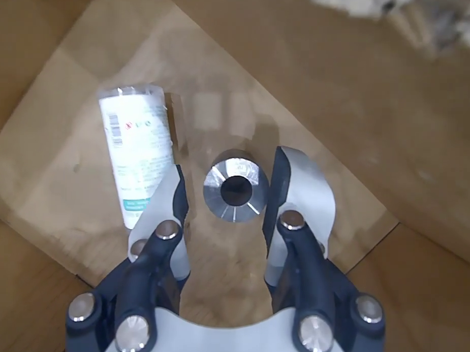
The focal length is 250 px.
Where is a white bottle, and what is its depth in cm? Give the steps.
Pixel: (134, 112)
Endpoints: (111, 161), (172, 148)
Size in the image = sqrt((172 - 111)^2 + (161 - 148)^2) = 62 px
Physical size: about 3.8 cm
Distance = focal length * physical size / size in the image = 250 * 3.8 / 62 = 15.3 cm
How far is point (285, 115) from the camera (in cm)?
19.2
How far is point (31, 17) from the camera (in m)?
0.136
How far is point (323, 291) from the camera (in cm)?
6.8
